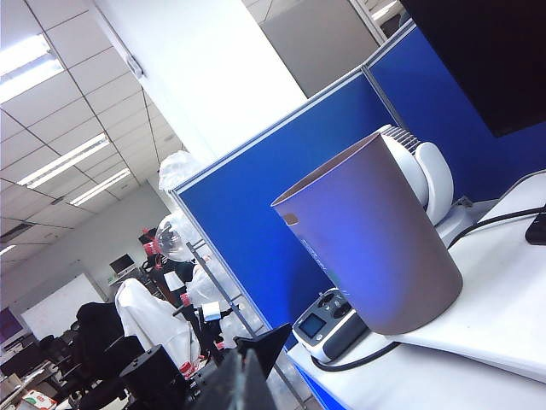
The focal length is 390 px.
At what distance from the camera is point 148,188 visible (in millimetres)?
5849

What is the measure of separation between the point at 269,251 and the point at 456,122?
1.697 feet

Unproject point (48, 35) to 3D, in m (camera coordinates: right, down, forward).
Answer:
(-1.633, -1.194, 2.763)

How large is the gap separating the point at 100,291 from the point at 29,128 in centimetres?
269.9

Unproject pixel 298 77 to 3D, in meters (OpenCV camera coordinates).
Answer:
(0.115, -0.719, 2.214)

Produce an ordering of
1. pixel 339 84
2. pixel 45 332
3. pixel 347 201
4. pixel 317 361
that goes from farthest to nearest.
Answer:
1. pixel 45 332
2. pixel 339 84
3. pixel 317 361
4. pixel 347 201

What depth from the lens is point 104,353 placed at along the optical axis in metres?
3.28

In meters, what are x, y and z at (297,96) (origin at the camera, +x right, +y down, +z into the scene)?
(0.107, -0.590, 2.149)

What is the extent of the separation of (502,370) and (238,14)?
2.10 meters

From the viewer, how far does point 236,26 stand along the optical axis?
2.10 metres

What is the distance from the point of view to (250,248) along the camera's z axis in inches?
34.85

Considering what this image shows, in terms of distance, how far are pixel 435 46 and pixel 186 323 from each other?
249.7 centimetres

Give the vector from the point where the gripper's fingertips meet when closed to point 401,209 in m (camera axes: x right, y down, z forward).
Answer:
(0.176, -0.029, 0.431)

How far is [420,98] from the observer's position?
931 mm

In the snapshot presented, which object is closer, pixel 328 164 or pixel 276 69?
pixel 328 164

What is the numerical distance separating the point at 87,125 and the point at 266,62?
294.5 cm

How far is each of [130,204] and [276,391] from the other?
460.5 cm

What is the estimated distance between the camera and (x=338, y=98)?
992mm

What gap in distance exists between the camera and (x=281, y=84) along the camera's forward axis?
2.14 m

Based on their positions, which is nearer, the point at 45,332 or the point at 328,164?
the point at 328,164

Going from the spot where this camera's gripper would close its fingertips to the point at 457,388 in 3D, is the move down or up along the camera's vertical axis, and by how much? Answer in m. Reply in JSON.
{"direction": "down", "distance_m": 0.191}

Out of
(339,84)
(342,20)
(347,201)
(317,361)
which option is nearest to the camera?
(347,201)

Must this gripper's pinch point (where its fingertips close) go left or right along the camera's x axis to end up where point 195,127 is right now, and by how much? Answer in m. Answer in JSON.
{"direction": "left", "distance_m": 0.429}

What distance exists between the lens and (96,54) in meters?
3.29

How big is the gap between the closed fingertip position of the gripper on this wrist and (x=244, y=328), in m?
1.83

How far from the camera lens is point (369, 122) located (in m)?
1.01
